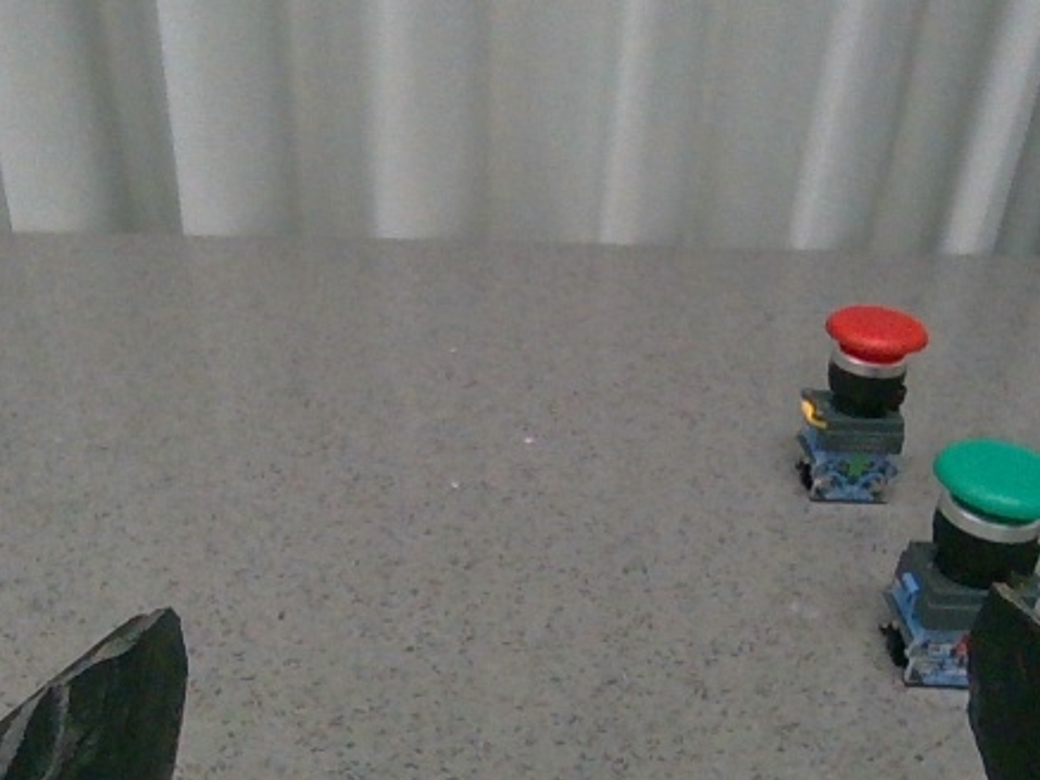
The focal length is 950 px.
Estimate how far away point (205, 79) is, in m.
0.643
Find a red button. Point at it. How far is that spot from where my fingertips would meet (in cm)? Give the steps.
Where the fingertips would meet: at (568, 605), depth ≈ 10.2 cm
Red button: at (872, 334), depth ≈ 36.1 cm
Forward = object depth − fingertip depth = 36.1 − 10.2 = 25.9 cm
Right of the fingertips ≈ 14.2 cm
Down from the fingertips ≈ -5.6 cm
Total distance = √(forward² + right² + down²) = √(25.9² + 14.2² + (-5.6)²) = 30.1 cm
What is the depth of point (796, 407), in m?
0.470
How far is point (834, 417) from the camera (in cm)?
38.0
